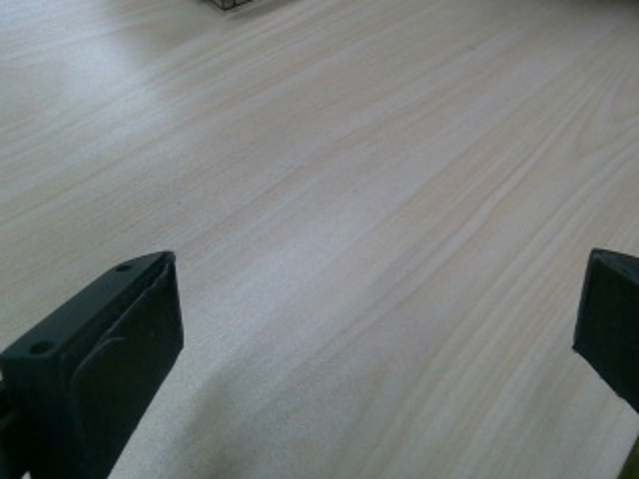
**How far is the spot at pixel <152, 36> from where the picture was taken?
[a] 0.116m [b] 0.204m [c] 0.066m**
[b]

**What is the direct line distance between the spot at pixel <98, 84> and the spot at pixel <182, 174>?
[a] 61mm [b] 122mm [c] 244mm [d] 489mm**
[a]

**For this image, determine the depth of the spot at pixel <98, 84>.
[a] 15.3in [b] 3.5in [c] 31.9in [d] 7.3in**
[d]

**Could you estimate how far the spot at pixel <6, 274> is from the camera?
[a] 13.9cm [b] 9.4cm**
[a]

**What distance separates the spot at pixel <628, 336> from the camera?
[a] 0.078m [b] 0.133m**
[a]

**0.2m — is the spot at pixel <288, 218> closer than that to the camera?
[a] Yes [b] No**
[a]

